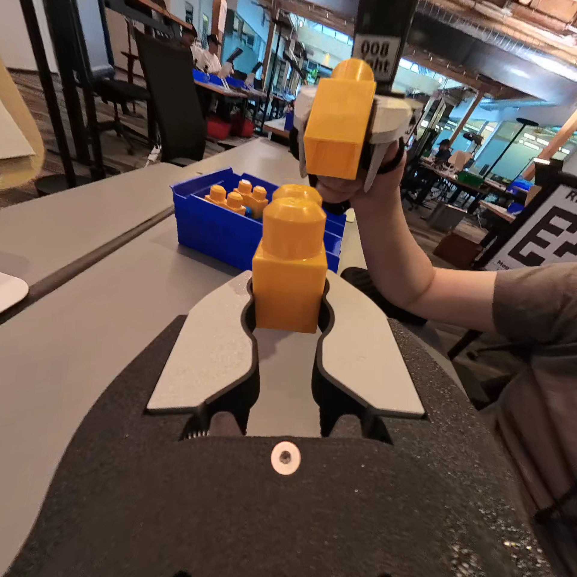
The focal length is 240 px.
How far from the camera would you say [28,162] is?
22.9 cm

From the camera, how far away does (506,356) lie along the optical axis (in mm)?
1833

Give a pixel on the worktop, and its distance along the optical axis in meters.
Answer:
[93,312], 0.283 meters

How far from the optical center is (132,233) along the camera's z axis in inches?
16.40

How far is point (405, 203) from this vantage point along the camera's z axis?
4.692 m

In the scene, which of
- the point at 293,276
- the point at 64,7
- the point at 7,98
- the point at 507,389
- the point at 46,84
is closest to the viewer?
the point at 293,276

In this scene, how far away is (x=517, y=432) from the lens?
1.114 feet

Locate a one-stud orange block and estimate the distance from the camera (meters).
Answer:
(338, 125), 0.127 meters

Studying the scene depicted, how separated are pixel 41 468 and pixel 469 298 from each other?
53.6 centimetres

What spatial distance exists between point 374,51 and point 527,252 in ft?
2.459

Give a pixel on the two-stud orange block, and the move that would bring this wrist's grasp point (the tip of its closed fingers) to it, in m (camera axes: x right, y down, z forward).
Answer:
(288, 284), offset (0.001, 0.006, -0.039)

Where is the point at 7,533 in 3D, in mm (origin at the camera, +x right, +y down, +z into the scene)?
(-176, 153, 152)

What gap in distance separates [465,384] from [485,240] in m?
3.167

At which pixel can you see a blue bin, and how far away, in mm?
(212, 231), 394 mm

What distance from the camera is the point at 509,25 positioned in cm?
376.7

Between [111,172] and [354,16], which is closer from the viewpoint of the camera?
[111,172]

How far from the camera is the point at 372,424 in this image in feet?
0.207

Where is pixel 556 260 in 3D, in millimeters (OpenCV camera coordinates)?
(686, -72, 619)

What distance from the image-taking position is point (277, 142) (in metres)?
1.776

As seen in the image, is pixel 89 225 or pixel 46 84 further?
pixel 46 84

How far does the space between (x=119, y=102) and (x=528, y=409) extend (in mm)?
3400
